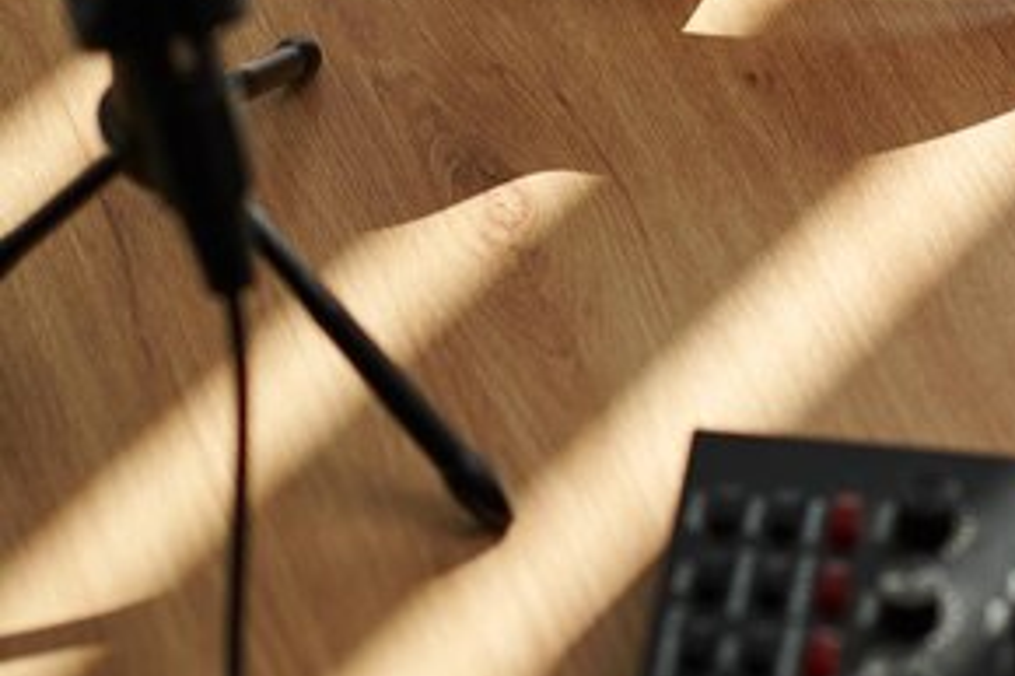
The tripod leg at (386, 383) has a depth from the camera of 87.1 cm.
